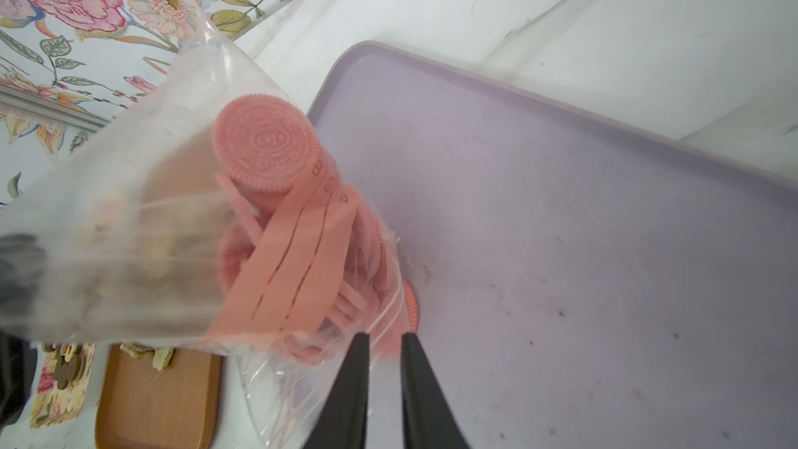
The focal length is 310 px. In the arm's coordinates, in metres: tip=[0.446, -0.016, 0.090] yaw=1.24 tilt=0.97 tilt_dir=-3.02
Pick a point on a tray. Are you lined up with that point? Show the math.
Tray: pixel (571, 249)
Going straight down, the gripper lands at: (465, 338)
Gap right in the image ~ 0.052 m
Gap up in the image ~ 0.036 m
Image right, in the arm's axes = (cos(yaw), sin(yaw)) = (cos(1.24), sin(1.24)) = (0.325, 0.946)
Image up, in the arm's axes = (-sin(yaw), cos(yaw)) = (-0.946, 0.325)
Move = gap right * image right + gap up * image up = 0.052 * (0.325, 0.946) + 0.036 * (-0.946, 0.325) = (-0.017, 0.061) m
Goal = tip + move = (0.446, -0.016) + (-0.017, 0.061) = (0.429, 0.045) m
Length of the move = sqrt((-0.017)**2 + 0.061**2) = 0.063 m
Lined up (within 0.02 m)? 0.063 >= 0.02, so no
